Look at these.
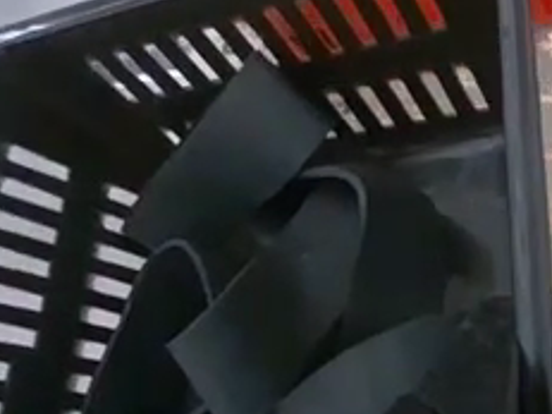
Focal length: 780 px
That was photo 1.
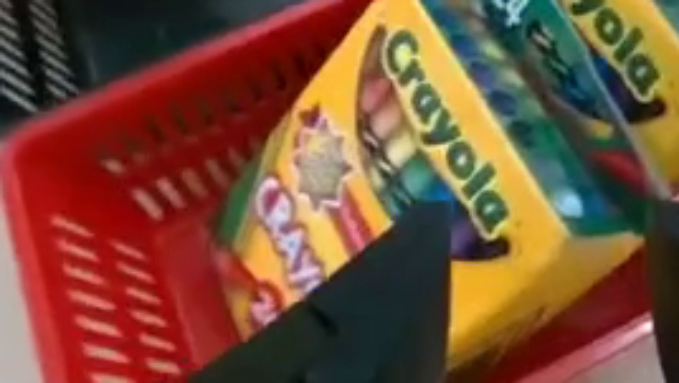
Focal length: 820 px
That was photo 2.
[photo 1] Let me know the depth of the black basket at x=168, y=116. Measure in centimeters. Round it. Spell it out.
Eighteen centimetres
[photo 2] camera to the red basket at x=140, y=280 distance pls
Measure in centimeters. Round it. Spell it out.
Twenty-four centimetres
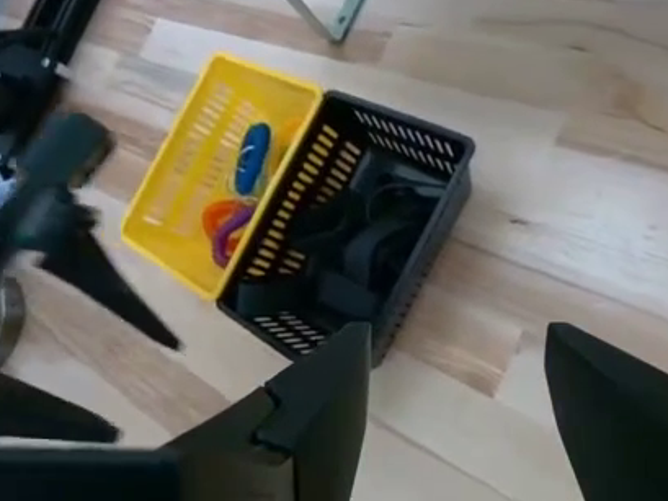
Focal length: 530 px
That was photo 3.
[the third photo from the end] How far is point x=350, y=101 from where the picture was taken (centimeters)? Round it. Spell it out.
Sixteen centimetres
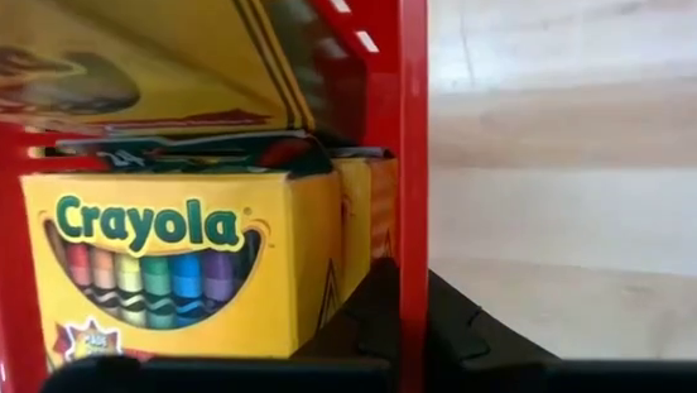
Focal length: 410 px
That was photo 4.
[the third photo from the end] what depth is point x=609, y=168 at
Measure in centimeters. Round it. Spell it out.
Fifteen centimetres
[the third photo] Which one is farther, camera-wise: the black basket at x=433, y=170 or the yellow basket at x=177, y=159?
The yellow basket
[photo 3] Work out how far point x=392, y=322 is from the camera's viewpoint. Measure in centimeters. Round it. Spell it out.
Thirty centimetres
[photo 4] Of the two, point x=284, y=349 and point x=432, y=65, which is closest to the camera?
Point x=284, y=349
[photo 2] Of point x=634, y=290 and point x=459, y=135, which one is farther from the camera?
Point x=634, y=290
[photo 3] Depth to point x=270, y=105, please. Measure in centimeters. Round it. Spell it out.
Forty-one centimetres
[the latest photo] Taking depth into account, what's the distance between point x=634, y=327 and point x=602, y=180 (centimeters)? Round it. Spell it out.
Seven centimetres
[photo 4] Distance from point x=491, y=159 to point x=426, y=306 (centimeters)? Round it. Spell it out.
Fourteen centimetres
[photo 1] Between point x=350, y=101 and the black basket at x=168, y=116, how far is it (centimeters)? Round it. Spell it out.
Four centimetres
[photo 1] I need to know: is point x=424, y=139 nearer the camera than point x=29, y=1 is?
Yes
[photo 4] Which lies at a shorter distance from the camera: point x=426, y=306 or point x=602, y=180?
Point x=426, y=306
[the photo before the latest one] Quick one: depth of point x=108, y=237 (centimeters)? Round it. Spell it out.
Fifty-one centimetres
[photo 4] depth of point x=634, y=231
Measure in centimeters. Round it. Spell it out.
Seventeen centimetres
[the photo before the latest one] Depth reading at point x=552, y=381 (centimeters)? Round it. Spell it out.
Ten centimetres
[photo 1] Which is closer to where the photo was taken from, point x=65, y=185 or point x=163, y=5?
Point x=163, y=5
